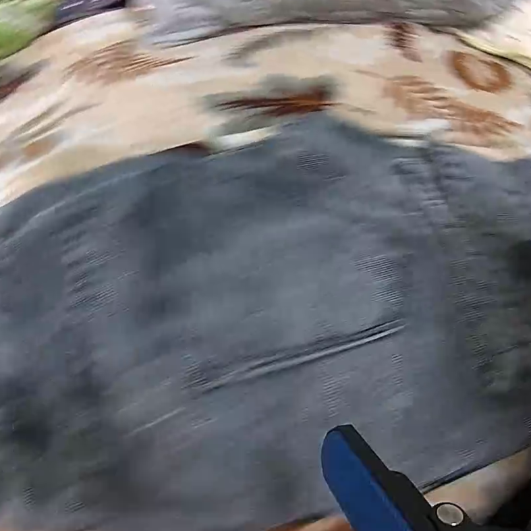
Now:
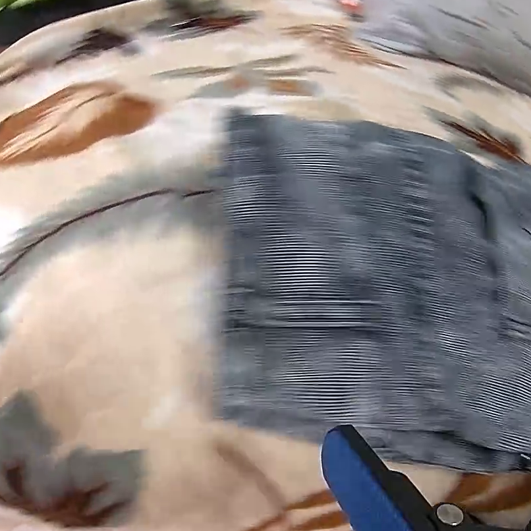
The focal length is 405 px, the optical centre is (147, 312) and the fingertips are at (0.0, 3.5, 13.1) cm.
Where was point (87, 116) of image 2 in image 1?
out of view
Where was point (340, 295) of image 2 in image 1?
out of view
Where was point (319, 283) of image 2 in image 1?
out of view
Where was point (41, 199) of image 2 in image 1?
out of view
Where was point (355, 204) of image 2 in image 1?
[4, 302]
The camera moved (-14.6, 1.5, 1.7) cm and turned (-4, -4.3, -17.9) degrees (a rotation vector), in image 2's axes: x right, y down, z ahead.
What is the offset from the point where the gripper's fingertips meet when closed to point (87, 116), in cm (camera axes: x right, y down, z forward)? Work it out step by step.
In image 1: out of view, so can't triangulate
Depth ≈ 29.0 cm
Right of the camera ≈ -4.8 cm
Down from the camera ≈ -15.5 cm
From the fingertips = (right, down, depth) - fingertips = (-4.8, -15.5, 29.0) - (0.0, 3.5, 13.1) = (-4.8, -19.0, 15.9) cm
Between the fingers? no
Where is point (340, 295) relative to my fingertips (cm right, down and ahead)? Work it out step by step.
In image 1: out of view, so can't triangulate
Depth ≈ 15.8 cm
Right of the camera ≈ 8.2 cm
Down from the camera ≈ -0.7 cm
From the fingertips = (right, down, depth) - fingertips = (8.2, -0.7, 15.8) - (0.0, 3.5, 13.1) = (8.2, -4.2, 2.7) cm
Between the fingers? no
